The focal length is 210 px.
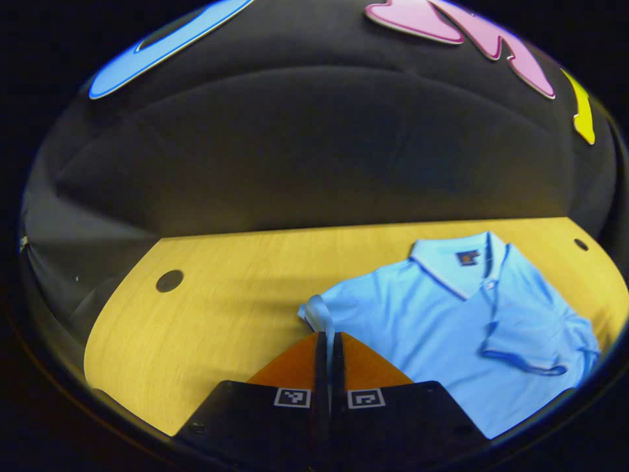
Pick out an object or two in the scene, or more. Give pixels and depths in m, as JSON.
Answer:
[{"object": "light blue polo shirt", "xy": [438, 314], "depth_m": 0.174}, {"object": "wooden table", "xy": [208, 328], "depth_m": 0.186}]

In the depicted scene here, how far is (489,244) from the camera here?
0.248 meters

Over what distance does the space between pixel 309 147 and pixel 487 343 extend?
11.74 inches

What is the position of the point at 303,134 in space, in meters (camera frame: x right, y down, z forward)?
(-0.014, -0.124, 0.206)

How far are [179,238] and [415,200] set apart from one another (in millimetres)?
429

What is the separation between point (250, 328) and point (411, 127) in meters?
0.296

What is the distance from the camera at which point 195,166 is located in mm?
230

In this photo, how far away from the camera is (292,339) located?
176 millimetres

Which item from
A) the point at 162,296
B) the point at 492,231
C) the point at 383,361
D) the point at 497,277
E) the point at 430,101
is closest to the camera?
the point at 383,361

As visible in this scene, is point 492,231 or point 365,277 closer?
point 365,277

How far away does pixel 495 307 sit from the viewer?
0.514 ft

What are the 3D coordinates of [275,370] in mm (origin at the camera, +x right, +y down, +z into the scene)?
(-21, 71, 80)

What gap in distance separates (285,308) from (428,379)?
15.8 centimetres

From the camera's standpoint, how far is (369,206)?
29.3 cm

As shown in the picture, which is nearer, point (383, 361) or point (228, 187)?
point (383, 361)

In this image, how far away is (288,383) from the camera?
68 millimetres

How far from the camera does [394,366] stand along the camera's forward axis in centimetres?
7.9

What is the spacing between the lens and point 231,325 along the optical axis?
189 millimetres
